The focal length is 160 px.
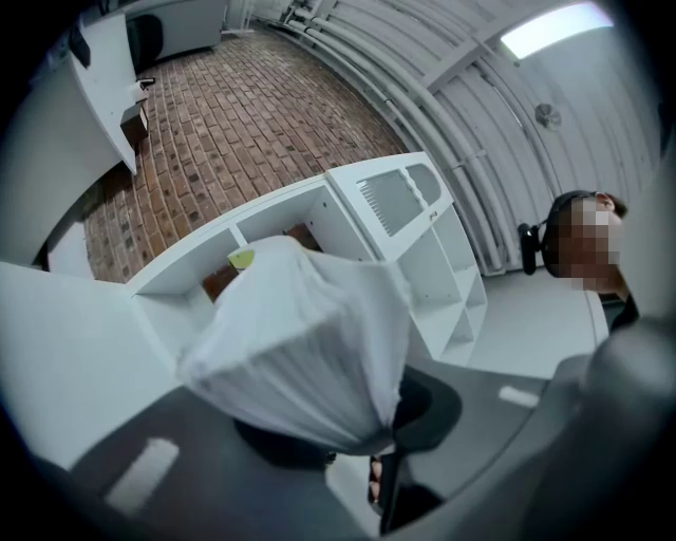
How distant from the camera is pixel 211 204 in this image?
0.350 m

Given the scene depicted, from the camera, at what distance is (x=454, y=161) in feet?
2.430

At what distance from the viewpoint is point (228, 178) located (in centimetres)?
37.6

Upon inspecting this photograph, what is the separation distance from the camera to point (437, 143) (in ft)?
2.414

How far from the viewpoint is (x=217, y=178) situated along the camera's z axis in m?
0.360

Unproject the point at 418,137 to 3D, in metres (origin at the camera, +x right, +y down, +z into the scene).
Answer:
(0.476, -0.830, 0.777)

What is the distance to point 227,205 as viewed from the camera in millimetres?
369

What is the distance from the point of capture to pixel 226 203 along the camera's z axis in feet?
1.209

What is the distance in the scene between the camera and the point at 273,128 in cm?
44.8

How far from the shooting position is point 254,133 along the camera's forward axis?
0.415 metres
